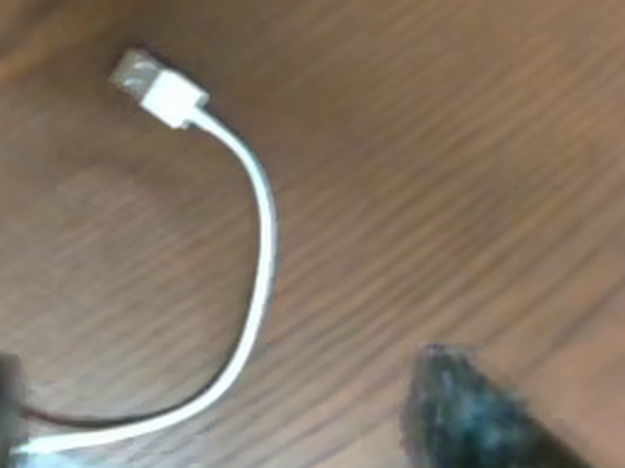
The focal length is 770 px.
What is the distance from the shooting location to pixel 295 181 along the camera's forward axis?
0.791 ft

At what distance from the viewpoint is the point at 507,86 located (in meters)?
0.26

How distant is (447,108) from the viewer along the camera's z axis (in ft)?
0.82

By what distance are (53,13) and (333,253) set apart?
115 mm

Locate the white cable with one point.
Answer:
(264,243)

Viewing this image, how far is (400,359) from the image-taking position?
24.7cm

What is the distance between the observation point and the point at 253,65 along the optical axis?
238mm

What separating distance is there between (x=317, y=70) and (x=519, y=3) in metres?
0.07

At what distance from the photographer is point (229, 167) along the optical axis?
0.24 meters

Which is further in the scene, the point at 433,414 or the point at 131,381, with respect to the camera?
the point at 131,381

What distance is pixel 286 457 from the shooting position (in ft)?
0.79

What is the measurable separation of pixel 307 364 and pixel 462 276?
2.18 inches

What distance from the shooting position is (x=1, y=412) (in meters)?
0.09

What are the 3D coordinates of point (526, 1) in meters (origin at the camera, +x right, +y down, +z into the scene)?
(0.069, -0.076, 0.256)

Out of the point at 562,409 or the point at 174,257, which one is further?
the point at 562,409

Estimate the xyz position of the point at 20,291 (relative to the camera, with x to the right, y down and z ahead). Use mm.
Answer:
(-88, 17, 225)

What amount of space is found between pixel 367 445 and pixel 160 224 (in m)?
0.09
